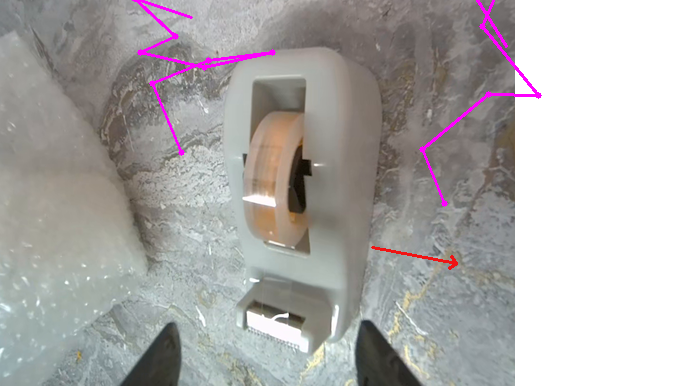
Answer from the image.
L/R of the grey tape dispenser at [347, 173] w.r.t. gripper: Right.
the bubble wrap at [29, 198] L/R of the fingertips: Left.
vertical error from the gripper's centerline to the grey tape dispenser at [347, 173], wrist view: Up by 0.03 m.
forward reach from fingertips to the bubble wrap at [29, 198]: 0.08 m.
